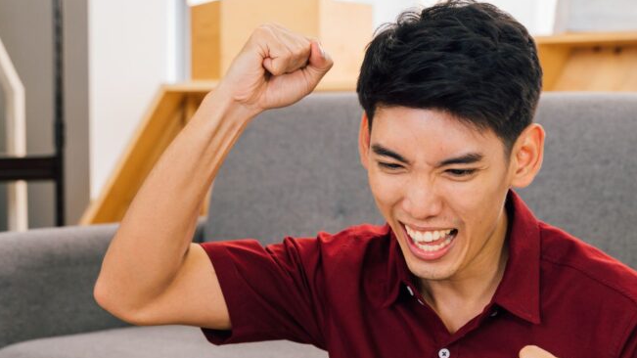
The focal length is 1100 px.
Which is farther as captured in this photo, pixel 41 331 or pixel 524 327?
pixel 41 331

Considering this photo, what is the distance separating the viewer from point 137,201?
128 cm

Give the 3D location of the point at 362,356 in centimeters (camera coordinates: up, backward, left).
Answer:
(-21, -126, -5)

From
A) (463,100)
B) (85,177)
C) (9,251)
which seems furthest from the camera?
(85,177)

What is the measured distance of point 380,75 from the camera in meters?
1.17

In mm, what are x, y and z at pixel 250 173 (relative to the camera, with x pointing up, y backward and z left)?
(12, -2446, 152)

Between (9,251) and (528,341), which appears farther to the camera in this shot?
(9,251)

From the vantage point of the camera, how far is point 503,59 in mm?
1142

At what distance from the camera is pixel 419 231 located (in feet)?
3.77

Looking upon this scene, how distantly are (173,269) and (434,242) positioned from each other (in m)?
0.32

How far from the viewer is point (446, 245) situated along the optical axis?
1.15 meters

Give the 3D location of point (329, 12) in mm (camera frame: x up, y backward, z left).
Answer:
(479, -3169, -31)

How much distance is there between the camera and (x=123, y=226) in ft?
4.22

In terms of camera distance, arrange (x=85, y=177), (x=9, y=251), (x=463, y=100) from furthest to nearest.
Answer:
(x=85, y=177), (x=9, y=251), (x=463, y=100)

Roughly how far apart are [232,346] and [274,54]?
95 cm

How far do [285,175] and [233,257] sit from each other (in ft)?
3.53

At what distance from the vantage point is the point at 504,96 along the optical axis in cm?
115

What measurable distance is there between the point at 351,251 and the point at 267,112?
3.83 feet

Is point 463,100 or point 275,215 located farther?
point 275,215

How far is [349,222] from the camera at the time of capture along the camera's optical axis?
2300mm

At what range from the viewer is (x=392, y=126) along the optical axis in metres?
1.15

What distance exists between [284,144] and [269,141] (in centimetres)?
4

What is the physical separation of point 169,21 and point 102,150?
2.25 ft
